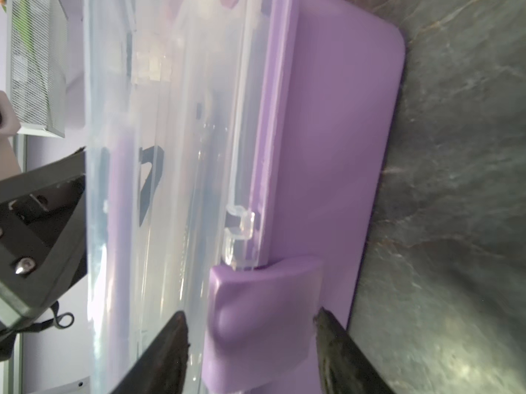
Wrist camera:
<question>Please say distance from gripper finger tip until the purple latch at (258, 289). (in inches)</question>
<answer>About 0.7 in from the purple latch at (258, 289).</answer>
